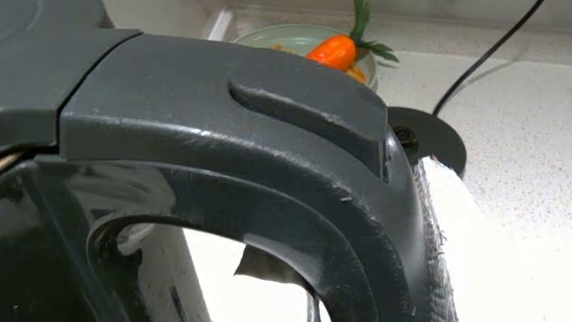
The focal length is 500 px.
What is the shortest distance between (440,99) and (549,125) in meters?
0.137

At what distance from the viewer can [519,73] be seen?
26.60 inches

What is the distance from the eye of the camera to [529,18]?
626mm

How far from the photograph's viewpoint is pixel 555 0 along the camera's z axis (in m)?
0.626

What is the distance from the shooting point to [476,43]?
26.47 inches

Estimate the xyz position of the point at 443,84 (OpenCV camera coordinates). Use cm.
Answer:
(21.4, -10.1, 67.0)

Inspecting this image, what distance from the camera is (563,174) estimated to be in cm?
53.8

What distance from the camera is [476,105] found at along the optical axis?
0.642m

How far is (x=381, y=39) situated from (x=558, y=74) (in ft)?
0.815

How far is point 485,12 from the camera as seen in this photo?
64.6 centimetres

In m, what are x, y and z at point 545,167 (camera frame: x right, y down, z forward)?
(0.296, 0.007, 0.549)

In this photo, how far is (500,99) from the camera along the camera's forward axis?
0.650 metres

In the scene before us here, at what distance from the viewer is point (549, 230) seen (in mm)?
481

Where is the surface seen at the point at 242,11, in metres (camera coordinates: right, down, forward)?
(-0.053, -0.193, 0.682)
